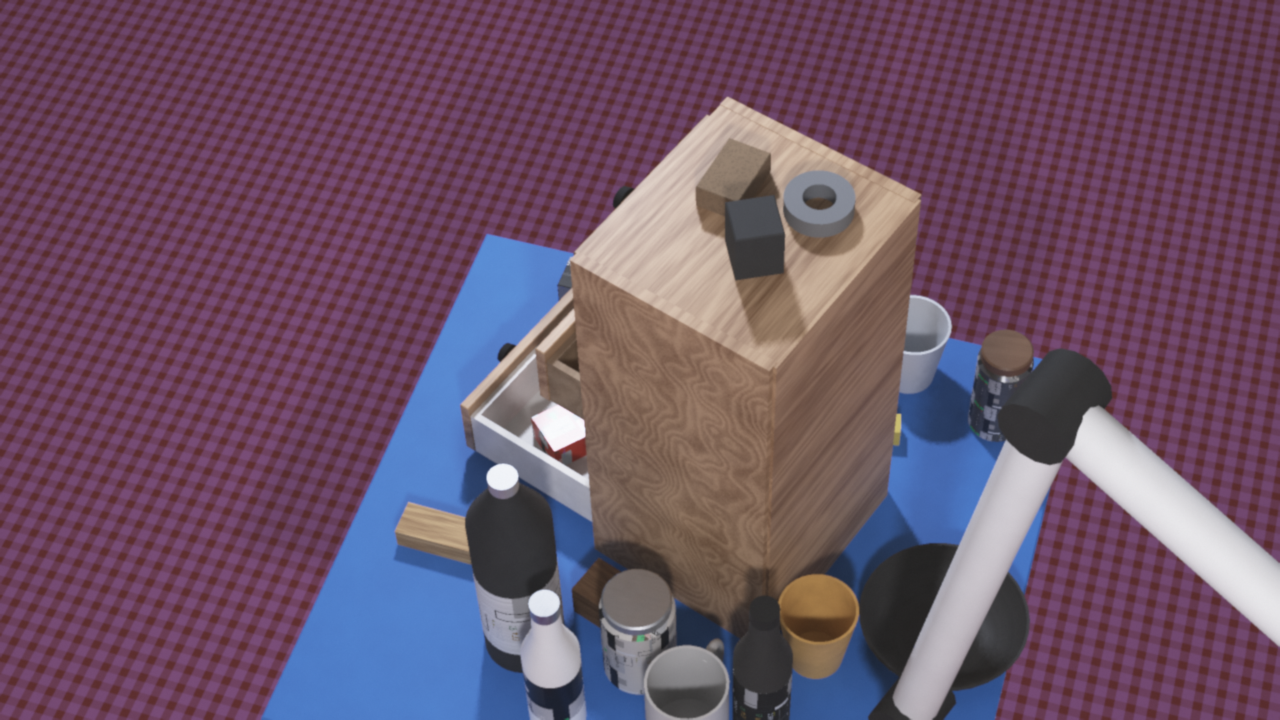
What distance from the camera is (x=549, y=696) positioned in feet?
7.108

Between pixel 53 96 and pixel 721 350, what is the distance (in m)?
2.428

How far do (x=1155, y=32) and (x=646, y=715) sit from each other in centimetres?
228.6

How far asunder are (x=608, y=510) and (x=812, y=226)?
46.7cm

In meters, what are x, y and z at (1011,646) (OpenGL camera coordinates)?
(0.394, -0.304, -2.265)

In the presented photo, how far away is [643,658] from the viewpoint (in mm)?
2206

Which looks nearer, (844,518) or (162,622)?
(844,518)

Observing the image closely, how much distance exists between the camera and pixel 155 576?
3356mm

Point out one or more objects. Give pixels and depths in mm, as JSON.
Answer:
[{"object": "jar", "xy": [998, 379], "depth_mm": 2360}, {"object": "bottle", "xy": [762, 666], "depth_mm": 2111}]

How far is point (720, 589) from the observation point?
2.259m

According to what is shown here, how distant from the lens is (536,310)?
259.3cm

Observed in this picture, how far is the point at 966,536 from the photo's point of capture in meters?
1.745

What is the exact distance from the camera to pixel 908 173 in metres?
3.820

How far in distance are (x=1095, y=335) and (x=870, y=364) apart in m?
1.555

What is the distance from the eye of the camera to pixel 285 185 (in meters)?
3.846

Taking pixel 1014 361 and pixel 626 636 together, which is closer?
pixel 626 636

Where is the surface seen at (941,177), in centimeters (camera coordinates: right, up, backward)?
(53.8, 32.5, -381.2)
